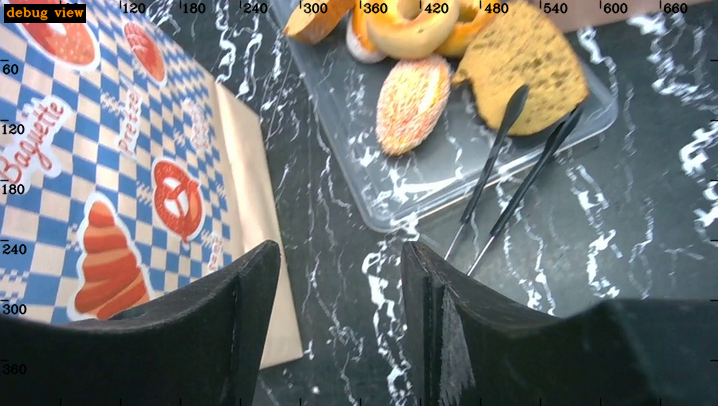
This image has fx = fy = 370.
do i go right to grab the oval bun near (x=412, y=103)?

yes

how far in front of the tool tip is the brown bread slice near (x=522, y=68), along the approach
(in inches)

8.3 in

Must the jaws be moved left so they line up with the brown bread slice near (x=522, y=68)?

no

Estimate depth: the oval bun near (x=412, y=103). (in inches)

13.3 in

